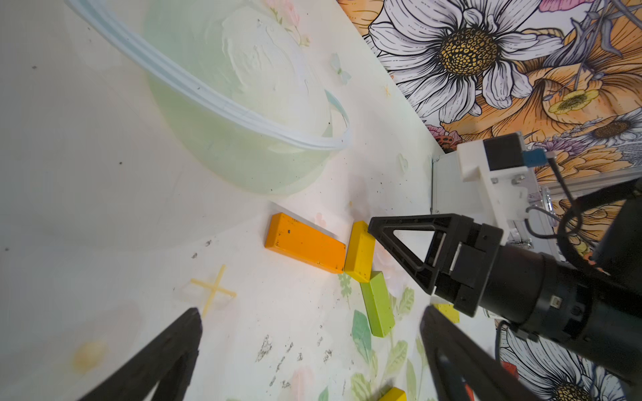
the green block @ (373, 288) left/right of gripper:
Right
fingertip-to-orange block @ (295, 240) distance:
0.099 metres
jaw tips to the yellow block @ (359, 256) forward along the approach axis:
0.129 metres
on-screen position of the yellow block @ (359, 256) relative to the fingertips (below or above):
Above
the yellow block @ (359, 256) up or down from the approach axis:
Down
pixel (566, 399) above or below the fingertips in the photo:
Below
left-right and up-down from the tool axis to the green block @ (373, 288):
Right by 0.067 metres, then down by 0.115 metres
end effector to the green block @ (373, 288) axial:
0.119 metres
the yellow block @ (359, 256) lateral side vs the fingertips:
Right
